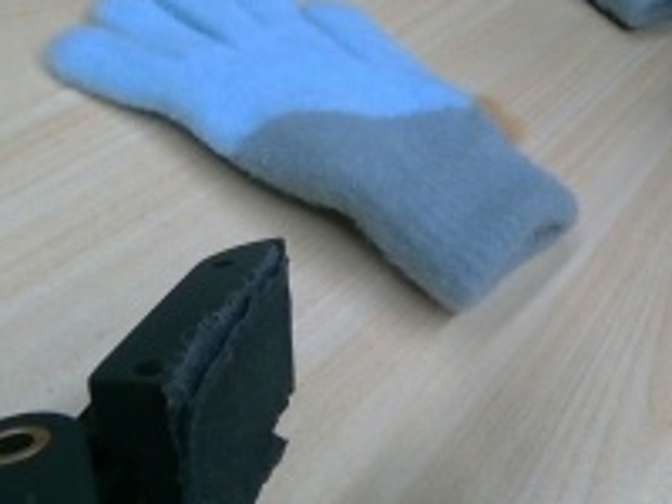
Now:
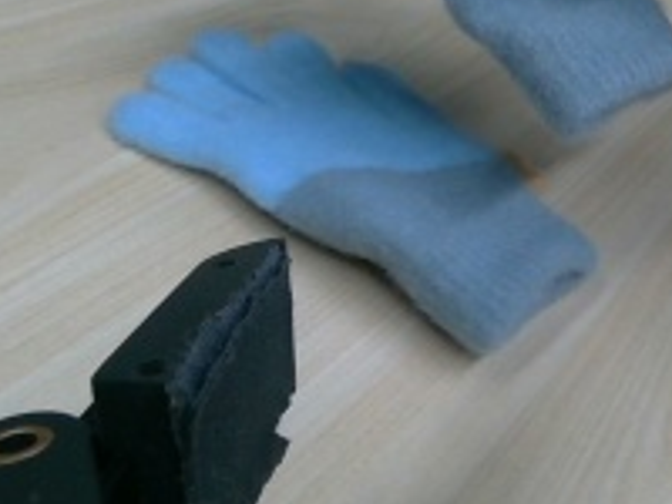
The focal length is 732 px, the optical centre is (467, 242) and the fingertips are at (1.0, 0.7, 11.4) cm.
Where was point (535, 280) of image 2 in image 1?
[515, 233]
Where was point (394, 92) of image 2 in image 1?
[364, 31]
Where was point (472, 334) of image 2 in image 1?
[448, 289]
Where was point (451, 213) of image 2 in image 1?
[426, 161]
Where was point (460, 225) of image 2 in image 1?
[435, 174]
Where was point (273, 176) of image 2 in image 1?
[232, 119]
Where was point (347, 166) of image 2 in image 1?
[313, 109]
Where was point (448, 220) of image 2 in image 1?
[422, 168]
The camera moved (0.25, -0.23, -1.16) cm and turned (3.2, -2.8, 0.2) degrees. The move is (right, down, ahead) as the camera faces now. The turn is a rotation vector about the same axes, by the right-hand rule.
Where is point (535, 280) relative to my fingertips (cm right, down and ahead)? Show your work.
Match in image 1: (515, 233)
Lens distortion: small
Without the rotation = (515, 233) rotated by (-3.2, 2.8, -0.2) degrees = (551, 274)
Parallax in x = 551 - 535 = 16 px
Pixels from centre = 551 - 467 = 84 px
Depth = (focal length · move right - pixels from centre · move ahead) / parallax = (732 · 0.25 - 84 · (-1.16)) / 16 = (183 - (-97.44)) / 16 = 280.44 / 16 = 17.5 cm
Right of the camera = (x - centre x) · depth / focal length = (535 - 467) · 17.5 / 732 = 1.6 cm
Down from the camera = (y - centre y) · depth / focal length = (280 - 242) · 17.5 / 732 = 0.9 cm
From the fingertips = (right, down, depth) - fingertips = (1.6, 0.9, 17.5) - (1.0, 0.7, 11.4) = (0.6, 0.2, 6.1) cm
Between the fingers? no
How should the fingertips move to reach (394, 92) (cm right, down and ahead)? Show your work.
Match in image 1: (364, 31)
Lens distortion: small
Without the rotation = (364, 31) rotated by (-3.2, 2.8, -0.2) degrees = (401, 76)
Parallax in y = 76 - 92 = -16 px
Pixels from centre = 76 - 242 = -166 px
Depth = (focal length · move down - pixels from centre · move ahead) / parallax = (732 · (-0.23) - (-166) · (-1.16)) / (-16) = (-168.36 - 192.56) / (-16) = -360.92 / (-16) = 22.6 cm
Right of the camera = (x - centre x) · depth / focal length = (394 - 467) · 22.6 / 732 = -2.3 cm
Down from the camera = (y - centre y) · depth / focal length = (92 - 242) · 22.6 / 732 = -4.6 cm
From the fingertips = (right, down, depth) - fingertips = (-2.3, -4.6, 22.6) - (1.0, 0.7, 11.4) = (-3.3, -5.3, 11.2) cm
Between the fingers? no
